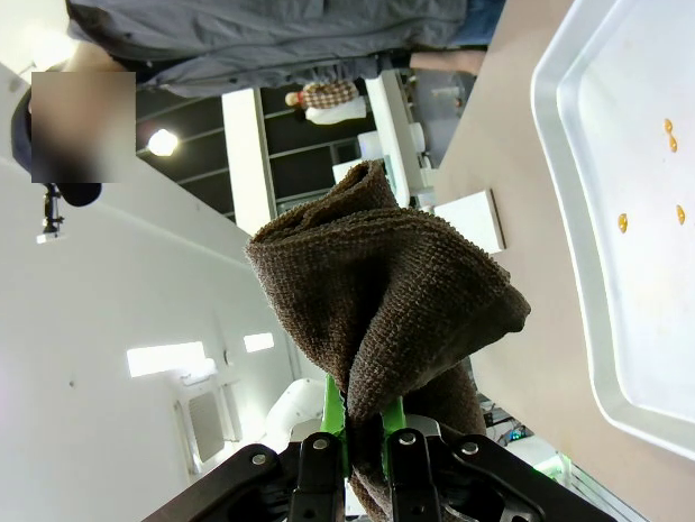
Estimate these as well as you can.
Between the cloth at x=381, y=298 and the point at x=642, y=429, what's the distance? Answer in meters. 0.31 m
Which is further off, the cloth at x=381, y=298 or the point at x=28, y=223? The point at x=28, y=223
Judging by depth only, is the point at x=126, y=275 nearer to the viewer than the point at x=219, y=337? Yes
Does the point at x=124, y=396 lie beyond 1 m of the camera? Yes
Compare the depth of the point at x=642, y=429 and the point at x=23, y=204. Which is farther? The point at x=23, y=204
What's the spatial distance between the point at x=502, y=241 and the point at x=124, y=396? Answer in meters. 2.24 m
Measure how far the point at x=126, y=275 and the point at x=28, y=223 are from each other. Answer in meters. 0.86 m
distance camera the point at x=502, y=241
Answer in meters. 0.66 m
